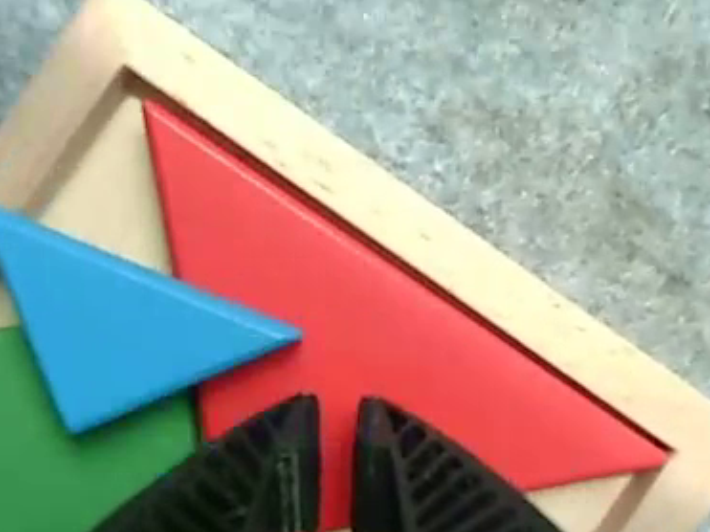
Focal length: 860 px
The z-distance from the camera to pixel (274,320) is 12.4 cm.
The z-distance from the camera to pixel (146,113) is 12.7 cm.
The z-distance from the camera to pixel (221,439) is 10.6 cm.
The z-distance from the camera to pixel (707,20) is 13.9 cm.
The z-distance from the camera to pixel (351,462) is 12.9 cm.
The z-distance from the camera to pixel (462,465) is 10.7 cm.
